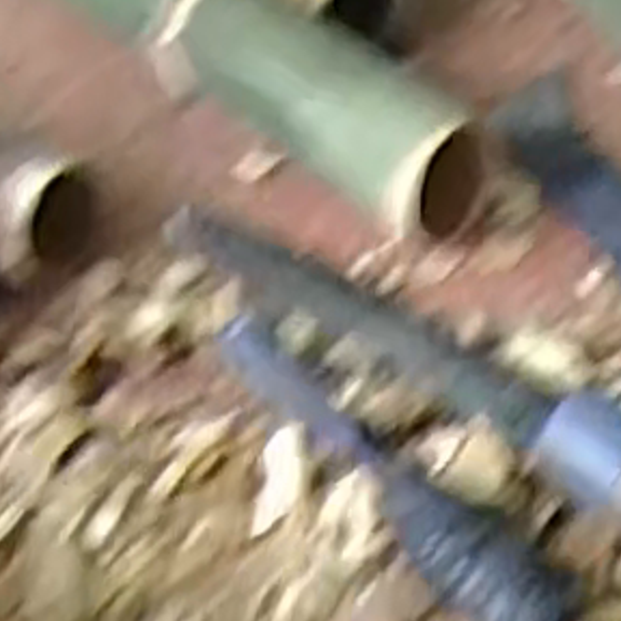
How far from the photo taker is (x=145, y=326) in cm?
60.9

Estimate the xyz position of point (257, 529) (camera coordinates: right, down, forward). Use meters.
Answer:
(-0.020, 0.083, 0.550)

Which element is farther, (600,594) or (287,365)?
(287,365)

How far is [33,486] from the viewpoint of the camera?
0.556 metres

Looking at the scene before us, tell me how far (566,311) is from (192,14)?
0.217m

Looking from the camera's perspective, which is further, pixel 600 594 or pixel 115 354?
pixel 115 354

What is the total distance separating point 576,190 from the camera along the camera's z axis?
61.7 cm

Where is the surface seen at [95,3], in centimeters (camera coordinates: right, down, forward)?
(-10.4, -15.0, 72.4)

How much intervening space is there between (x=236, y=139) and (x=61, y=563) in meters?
0.223

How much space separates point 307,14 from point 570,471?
254 millimetres

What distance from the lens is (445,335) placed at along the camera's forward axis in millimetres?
591

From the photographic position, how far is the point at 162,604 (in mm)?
524

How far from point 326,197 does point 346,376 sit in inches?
3.87

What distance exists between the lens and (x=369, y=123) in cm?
58.6

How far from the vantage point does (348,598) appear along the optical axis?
517 millimetres

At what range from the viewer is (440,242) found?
2.024 feet

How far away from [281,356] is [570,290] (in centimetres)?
12.1

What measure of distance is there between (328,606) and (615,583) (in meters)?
0.102

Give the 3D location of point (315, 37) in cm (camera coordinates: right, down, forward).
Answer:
(0.3, -11.7, 62.9)

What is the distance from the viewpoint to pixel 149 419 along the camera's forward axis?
566 millimetres
